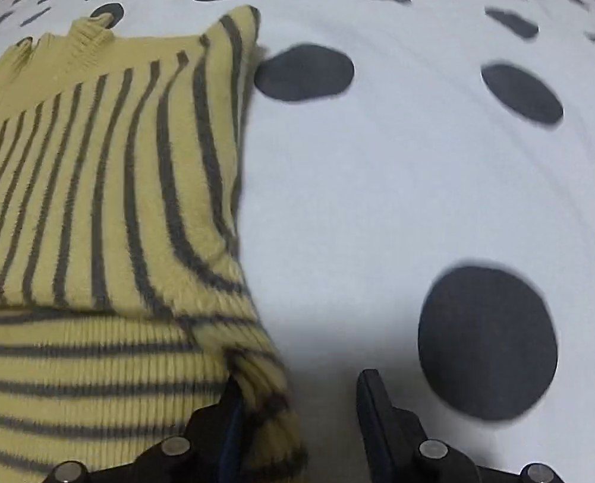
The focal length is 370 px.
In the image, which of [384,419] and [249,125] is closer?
[384,419]

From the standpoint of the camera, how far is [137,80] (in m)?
0.192

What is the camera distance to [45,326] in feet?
0.400

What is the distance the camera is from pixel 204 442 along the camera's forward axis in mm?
76

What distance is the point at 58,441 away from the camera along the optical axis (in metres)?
0.099

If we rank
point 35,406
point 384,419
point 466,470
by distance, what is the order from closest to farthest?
point 466,470, point 384,419, point 35,406

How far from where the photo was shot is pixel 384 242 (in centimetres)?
13.6

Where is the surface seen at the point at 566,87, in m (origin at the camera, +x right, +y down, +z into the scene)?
(0.196, -0.123, 0.199)

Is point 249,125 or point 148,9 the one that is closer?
point 249,125

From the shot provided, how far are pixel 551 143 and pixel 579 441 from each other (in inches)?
6.12

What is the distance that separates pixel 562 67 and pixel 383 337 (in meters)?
0.276

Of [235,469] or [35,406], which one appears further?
[35,406]

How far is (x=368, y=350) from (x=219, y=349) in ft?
0.160

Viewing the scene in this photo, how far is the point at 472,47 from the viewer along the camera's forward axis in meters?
0.219

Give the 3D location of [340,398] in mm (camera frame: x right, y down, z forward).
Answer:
(14, 50, 108)

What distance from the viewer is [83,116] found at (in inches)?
7.23

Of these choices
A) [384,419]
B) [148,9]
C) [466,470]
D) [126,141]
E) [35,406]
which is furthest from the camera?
[148,9]

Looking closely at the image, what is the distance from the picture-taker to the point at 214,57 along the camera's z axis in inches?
6.64

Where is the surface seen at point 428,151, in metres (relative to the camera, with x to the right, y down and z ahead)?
(0.061, -0.043, 0.160)

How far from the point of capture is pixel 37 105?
202mm

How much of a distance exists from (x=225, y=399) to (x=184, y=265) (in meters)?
0.050

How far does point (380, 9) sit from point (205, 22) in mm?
139

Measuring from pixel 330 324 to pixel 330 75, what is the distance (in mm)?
144
